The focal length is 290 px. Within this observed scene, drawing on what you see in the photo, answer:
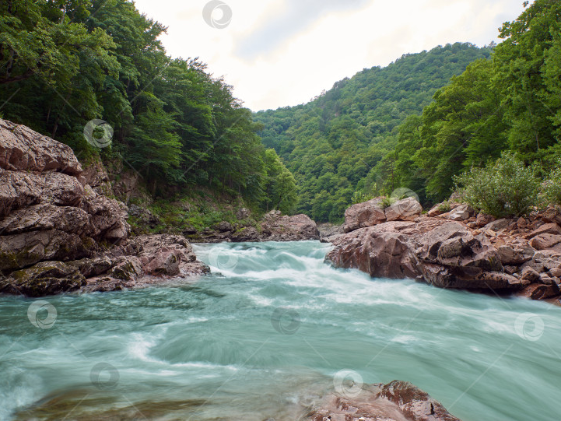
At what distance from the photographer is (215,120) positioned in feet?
120

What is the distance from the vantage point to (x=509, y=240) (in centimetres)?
1061

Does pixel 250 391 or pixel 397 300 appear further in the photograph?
pixel 397 300

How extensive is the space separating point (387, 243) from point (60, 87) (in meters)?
17.7

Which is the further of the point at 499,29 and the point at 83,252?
the point at 499,29

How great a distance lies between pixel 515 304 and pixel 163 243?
44.5 feet

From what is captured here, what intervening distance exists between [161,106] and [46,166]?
60.7 ft

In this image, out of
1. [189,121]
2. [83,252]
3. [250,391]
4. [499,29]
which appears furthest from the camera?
[189,121]

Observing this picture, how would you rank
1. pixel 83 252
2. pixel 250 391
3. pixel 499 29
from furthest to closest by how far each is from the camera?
pixel 499 29 → pixel 83 252 → pixel 250 391

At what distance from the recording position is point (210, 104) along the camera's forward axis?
119ft

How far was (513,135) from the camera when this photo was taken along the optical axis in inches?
774

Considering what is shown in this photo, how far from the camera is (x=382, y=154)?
73154 millimetres

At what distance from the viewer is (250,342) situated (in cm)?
584

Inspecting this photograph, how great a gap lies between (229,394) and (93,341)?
3.70m

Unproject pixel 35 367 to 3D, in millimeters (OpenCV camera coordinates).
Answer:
(-3658, 2339, 4208)

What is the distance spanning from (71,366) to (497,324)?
919 cm

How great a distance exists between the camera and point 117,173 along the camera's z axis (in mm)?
21910

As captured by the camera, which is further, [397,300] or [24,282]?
[397,300]

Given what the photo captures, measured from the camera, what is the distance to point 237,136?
38054 mm

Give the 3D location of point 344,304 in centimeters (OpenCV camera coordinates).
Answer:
(198, 295, 933)

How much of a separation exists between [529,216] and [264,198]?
130ft

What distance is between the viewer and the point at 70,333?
5888mm

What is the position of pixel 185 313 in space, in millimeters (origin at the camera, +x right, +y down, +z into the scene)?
(-2561, 2748, 7755)
